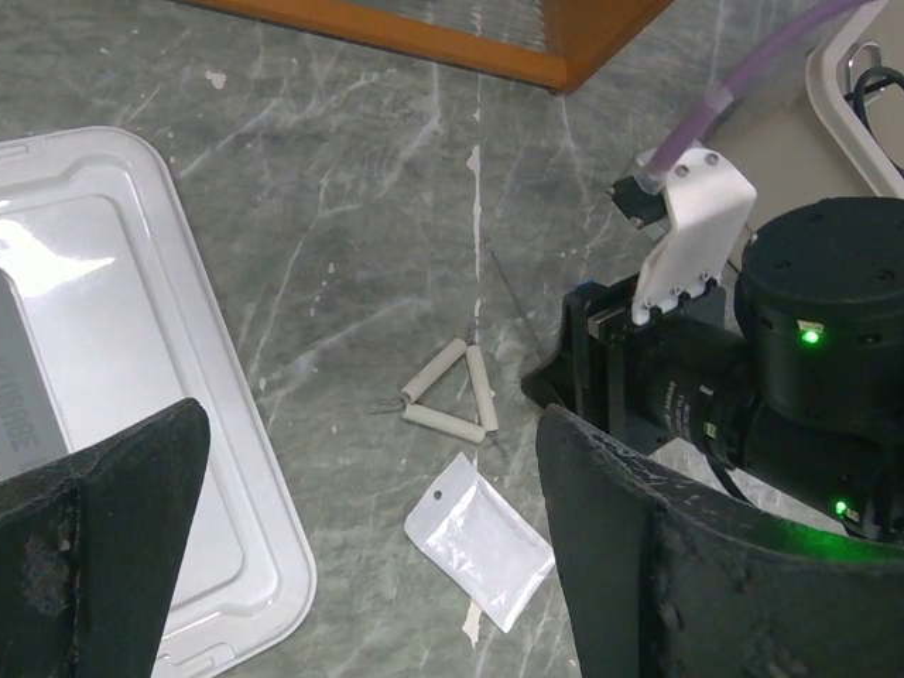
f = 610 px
Looking at the picture, what's the actual width of the white packet (mm)? approximately 57 mm
Next, the distance between the white lid at <54, 205> and the white packet at <465, 528>. Answer in mm. approximately 291 mm
Which one is deeper in the image, the white lid at <54, 205> or the white packet? the white packet
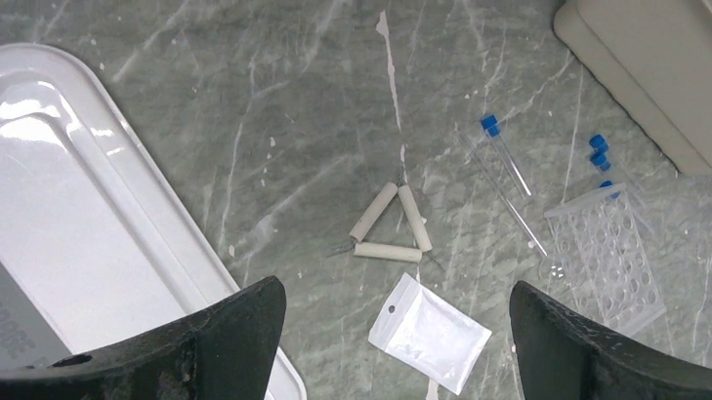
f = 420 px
Next, the distance between the beige bin at <702, 63> and the white packet at <424, 332>. Answer in mm. approximately 320 mm
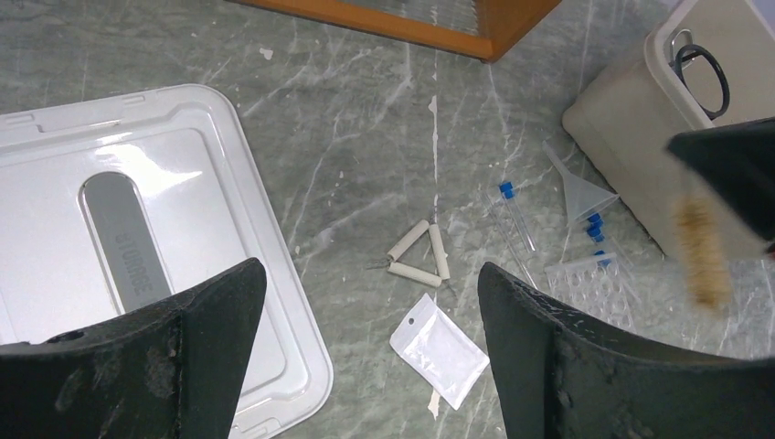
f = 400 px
Next, the distance between the beige bin at <636, 107> and the white lid at <160, 136>. Answer in mm. approximately 448 mm
